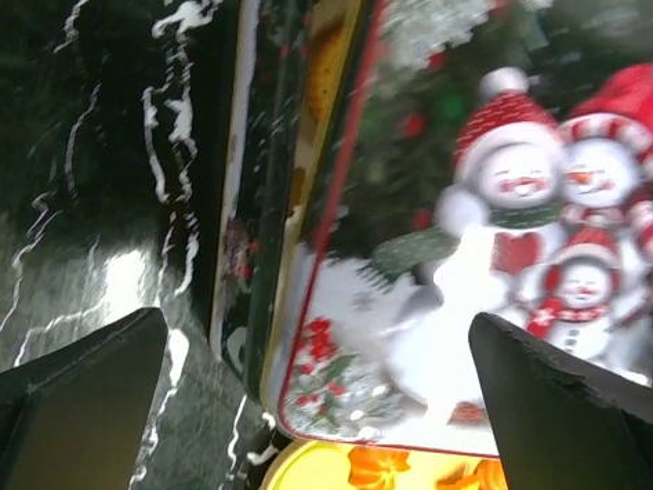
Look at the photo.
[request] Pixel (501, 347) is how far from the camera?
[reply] 5.1 in
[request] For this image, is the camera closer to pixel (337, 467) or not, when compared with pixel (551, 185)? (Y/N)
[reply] N
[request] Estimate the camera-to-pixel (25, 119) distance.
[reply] 7.4 in
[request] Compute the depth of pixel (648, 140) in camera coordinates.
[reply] 6.5 in
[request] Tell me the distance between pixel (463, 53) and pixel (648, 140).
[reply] 2.7 in
